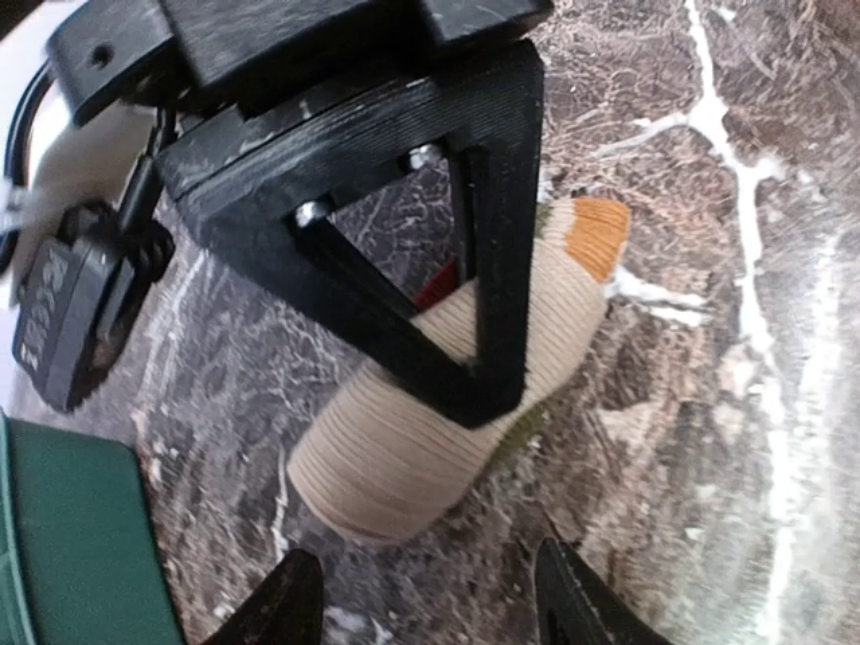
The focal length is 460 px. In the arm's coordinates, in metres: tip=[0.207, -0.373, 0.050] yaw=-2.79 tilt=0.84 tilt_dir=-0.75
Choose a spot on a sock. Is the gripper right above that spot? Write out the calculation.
Sock: at (380, 464)
Where the gripper would land: (489, 540)
Offset right in the picture ~ -0.011 m
Offset up in the picture ~ 0.024 m
Picture right, in the arm's axes = (cos(yaw), sin(yaw)) = (cos(-2.79), sin(-2.79)) = (-0.939, -0.344)
Picture up, in the arm's axes = (-sin(yaw), cos(yaw)) = (0.344, -0.939)
Move = offset right * picture right + offset up * picture up = -0.011 * (-0.939, -0.344) + 0.024 * (0.344, -0.939) = (0.019, -0.019) m
New position = tip + move = (0.207, -0.373) + (0.019, -0.019) = (0.226, -0.392) m
Distance to move = sqrt(0.019**2 + (-0.019)**2) = 0.027 m
Lined up (within 0.02 m)? 0.027 >= 0.02, so no
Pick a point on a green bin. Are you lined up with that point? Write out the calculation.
Green bin: at (82, 581)
Where the gripper would land: (489, 540)
Offset right in the picture ~ -0.161 m
Offset up in the picture ~ -0.038 m
Picture right, in the arm's axes = (cos(yaw), sin(yaw)) = (cos(-2.79), sin(-2.79)) = (-0.939, -0.344)
Picture up, in the arm's axes = (-sin(yaw), cos(yaw)) = (0.344, -0.939)
Move = offset right * picture right + offset up * picture up = -0.161 * (-0.939, -0.344) + (-0.038) * (0.344, -0.939) = (0.138, 0.091) m
New position = tip + move = (0.207, -0.373) + (0.138, 0.091) = (0.345, -0.282) m
Distance to move = sqrt(0.138**2 + 0.091**2) = 0.165 m
Lined up (within 0.02 m)? 0.165 >= 0.02, so no
